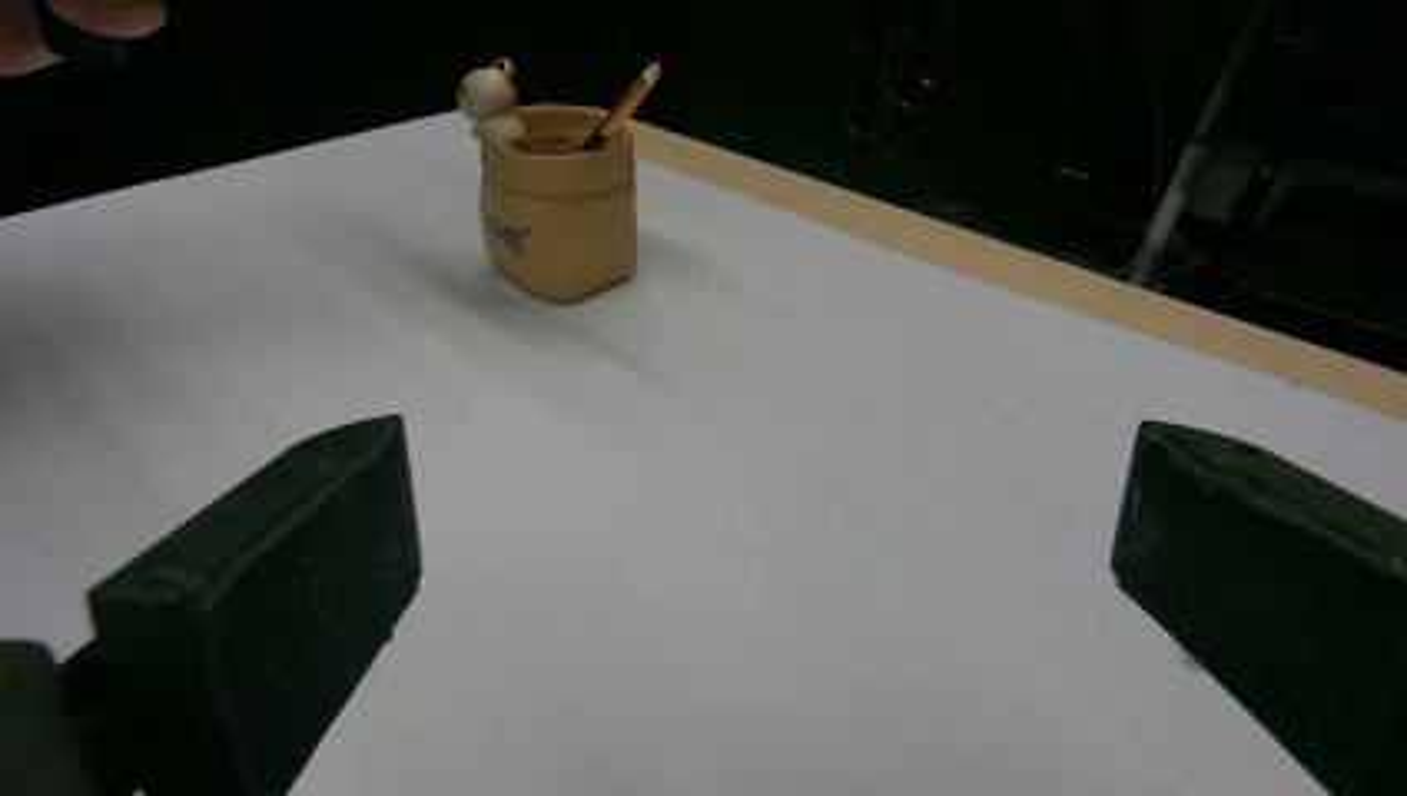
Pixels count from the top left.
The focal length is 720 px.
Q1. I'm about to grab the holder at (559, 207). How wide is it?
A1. roughly 7.5 cm

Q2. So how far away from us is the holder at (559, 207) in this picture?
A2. roughly 33.2 cm

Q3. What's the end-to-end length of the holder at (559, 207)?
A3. roughly 10.6 cm

